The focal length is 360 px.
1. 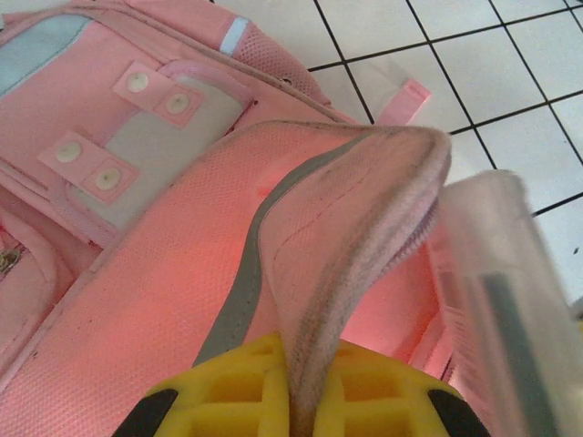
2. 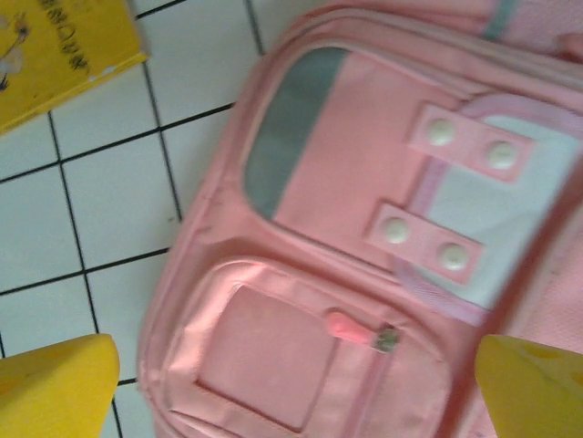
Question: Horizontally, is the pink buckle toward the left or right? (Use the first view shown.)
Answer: left

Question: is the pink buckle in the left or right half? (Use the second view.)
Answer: right

